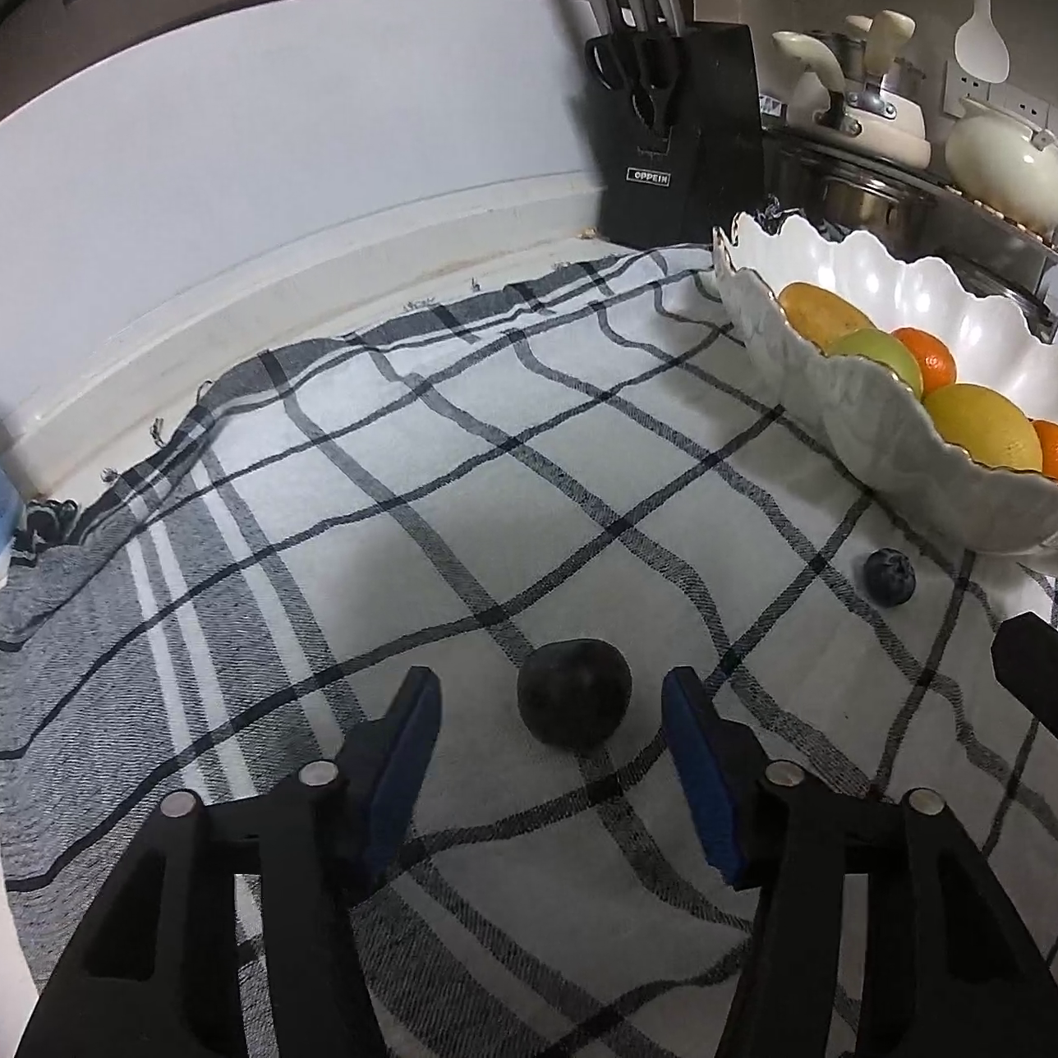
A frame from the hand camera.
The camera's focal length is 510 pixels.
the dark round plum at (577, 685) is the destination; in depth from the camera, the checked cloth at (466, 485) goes closer
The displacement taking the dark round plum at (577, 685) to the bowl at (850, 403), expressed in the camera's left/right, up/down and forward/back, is 0.089 m right, 0.079 m up and 0.019 m forward.
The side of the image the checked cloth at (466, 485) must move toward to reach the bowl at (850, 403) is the right.
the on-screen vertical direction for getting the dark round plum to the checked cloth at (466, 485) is up
